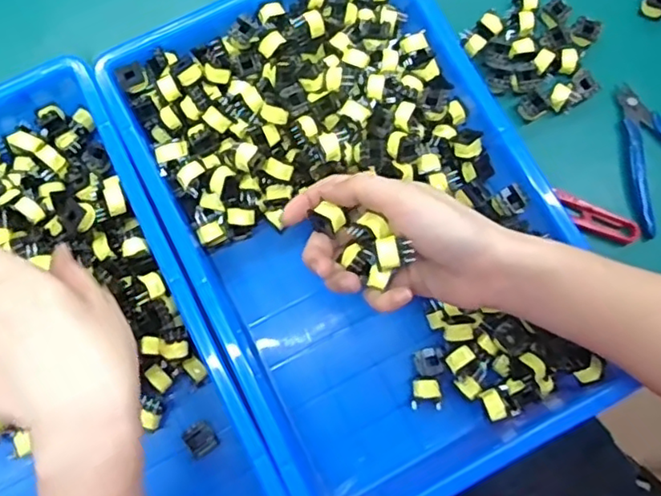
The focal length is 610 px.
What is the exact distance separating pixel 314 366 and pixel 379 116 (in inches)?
7.36

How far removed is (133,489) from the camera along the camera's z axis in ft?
0.999

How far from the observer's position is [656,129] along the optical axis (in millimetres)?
484

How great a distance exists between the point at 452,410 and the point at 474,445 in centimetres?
2.5

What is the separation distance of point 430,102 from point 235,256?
0.183m

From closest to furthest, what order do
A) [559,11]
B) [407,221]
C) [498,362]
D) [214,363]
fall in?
[407,221]
[214,363]
[498,362]
[559,11]

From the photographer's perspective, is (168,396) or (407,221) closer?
(407,221)

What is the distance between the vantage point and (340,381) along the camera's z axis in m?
0.454

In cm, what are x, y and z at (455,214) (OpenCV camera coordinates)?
(6.7, -1.8, 33.1)

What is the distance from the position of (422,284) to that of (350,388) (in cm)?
11.9

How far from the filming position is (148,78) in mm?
430

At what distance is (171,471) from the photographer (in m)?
0.433

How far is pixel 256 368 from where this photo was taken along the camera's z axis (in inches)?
17.43

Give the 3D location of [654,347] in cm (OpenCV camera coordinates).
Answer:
(18.2, 5.5, 35.6)

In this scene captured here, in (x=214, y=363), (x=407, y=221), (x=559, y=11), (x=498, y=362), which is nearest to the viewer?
(x=407, y=221)

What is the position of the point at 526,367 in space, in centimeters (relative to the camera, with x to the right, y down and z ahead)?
(12.7, 7.7, 41.0)

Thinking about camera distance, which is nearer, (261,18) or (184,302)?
(184,302)

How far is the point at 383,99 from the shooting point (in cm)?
42.8

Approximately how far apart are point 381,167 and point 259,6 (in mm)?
154

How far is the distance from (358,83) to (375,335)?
186 millimetres

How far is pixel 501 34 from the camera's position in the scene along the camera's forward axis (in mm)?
482

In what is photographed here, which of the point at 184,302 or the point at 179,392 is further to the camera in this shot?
the point at 179,392

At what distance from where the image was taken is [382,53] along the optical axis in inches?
16.70
